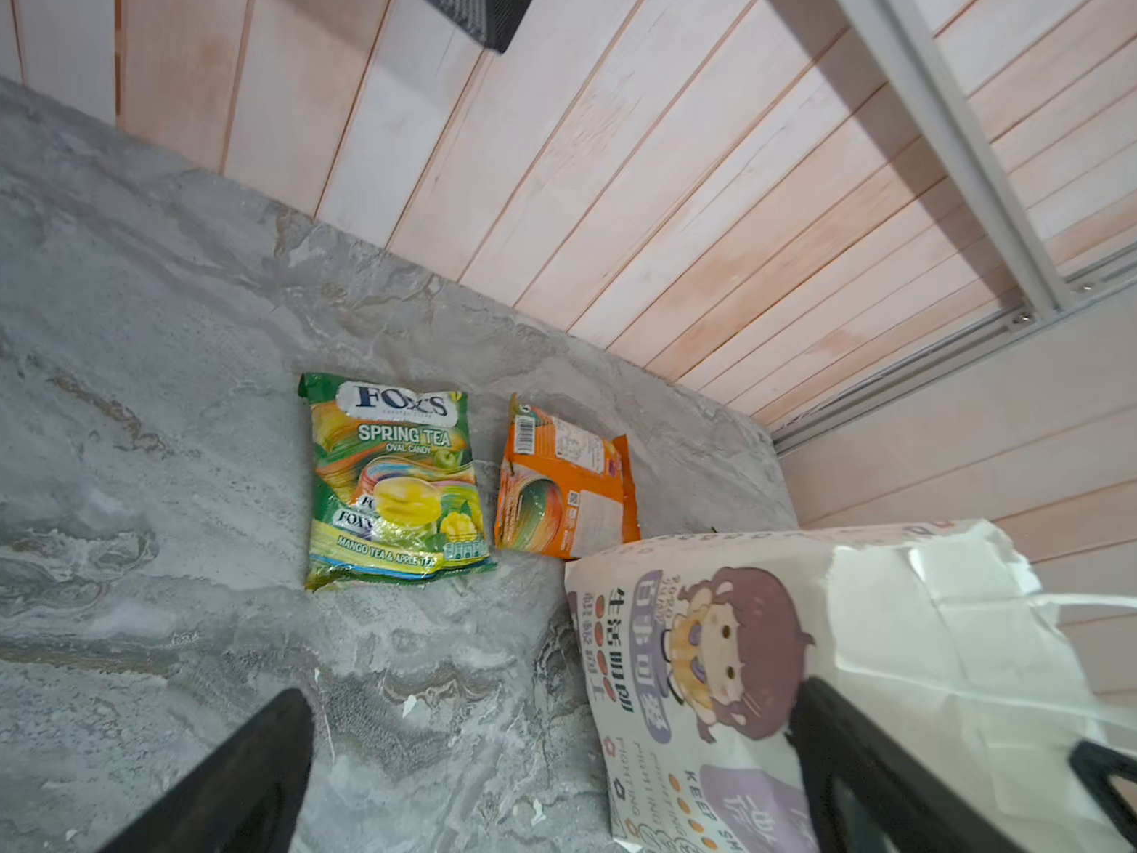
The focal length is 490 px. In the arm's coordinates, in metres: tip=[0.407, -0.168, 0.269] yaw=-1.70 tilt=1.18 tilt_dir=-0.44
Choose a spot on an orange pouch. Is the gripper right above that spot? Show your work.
Orange pouch: at (566, 487)
Spot straight below the gripper: (275, 759)
Offset right in the picture ~ 0.175 m
Offset up in the picture ~ 0.193 m
Picture right, in the arm's axes = (cos(yaw), sin(yaw)) = (cos(-1.70), sin(-1.70)) = (-0.129, -0.992)
Picture up, in the arm's axes = (-sin(yaw), cos(yaw)) = (0.992, -0.129)
Move = offset right * picture right + offset up * picture up = 0.175 * (-0.129, -0.992) + 0.193 * (0.992, -0.129) = (0.169, -0.198) m
New position = tip + move = (0.407, -0.168) + (0.169, -0.198) = (0.576, -0.366) m
Length of the move = sqrt(0.169**2 + (-0.198)**2) = 0.260 m
Lined up (within 0.02 m)? 0.260 >= 0.02, so no
